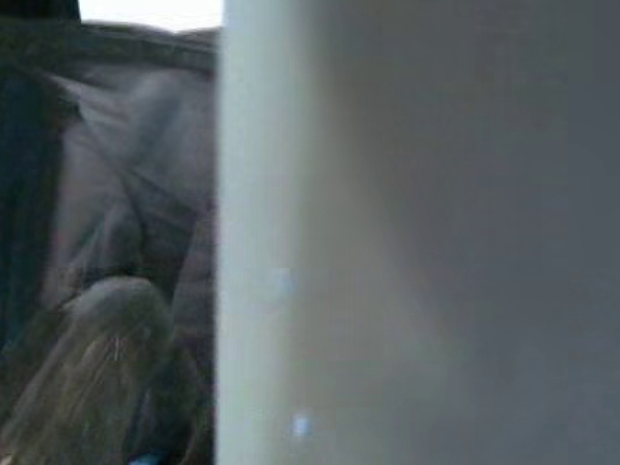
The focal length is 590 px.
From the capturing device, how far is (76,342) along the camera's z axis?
0.228 ft

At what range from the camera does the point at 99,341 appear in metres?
0.07

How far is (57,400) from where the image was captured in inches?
2.51

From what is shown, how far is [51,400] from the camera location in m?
0.06

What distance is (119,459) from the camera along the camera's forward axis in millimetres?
79

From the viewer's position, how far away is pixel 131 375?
78 mm

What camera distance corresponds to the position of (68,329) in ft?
0.23

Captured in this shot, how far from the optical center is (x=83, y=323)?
73 millimetres

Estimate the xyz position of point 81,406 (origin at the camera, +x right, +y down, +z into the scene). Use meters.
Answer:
(-0.027, 0.021, 0.069)

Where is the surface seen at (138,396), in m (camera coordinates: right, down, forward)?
(-0.024, 0.022, 0.080)

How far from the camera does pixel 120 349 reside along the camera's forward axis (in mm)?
76

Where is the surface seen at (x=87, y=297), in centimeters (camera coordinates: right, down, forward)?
(-3.0, 0.9, 7.9)
